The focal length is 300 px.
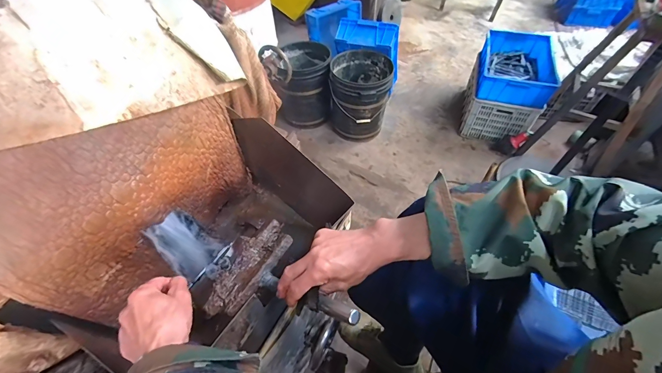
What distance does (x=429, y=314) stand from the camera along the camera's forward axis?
42.6 cm

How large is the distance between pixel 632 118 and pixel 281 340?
182.1cm

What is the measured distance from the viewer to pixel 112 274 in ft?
1.592

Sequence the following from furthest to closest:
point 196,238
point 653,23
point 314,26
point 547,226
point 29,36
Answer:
point 314,26 → point 653,23 → point 196,238 → point 29,36 → point 547,226

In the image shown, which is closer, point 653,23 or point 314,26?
point 653,23

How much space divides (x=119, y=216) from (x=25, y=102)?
184 mm

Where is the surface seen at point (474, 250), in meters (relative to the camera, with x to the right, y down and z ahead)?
(0.160, 0.071, 0.338)

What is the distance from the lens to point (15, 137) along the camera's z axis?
14.04 inches

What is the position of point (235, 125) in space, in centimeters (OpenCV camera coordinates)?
(-20.3, -12.9, 62.5)

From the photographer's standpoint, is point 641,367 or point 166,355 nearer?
point 641,367

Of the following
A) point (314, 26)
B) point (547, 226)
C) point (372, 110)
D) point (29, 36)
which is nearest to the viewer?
point (547, 226)

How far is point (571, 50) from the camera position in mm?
1910

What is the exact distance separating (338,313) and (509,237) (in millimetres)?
209

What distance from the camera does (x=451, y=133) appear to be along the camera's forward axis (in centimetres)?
201.6

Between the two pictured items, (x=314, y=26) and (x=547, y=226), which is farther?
(x=314, y=26)

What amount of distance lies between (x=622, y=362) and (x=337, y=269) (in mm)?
257

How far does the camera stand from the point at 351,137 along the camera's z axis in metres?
1.949

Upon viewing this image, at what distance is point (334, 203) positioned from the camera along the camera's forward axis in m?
0.563

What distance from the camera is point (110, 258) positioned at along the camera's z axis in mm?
470

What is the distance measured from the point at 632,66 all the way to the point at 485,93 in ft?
2.472

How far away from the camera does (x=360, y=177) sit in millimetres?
1743

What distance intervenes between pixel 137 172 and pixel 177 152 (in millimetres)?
81

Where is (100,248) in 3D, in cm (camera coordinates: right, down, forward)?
(-35.1, 9.4, 44.3)
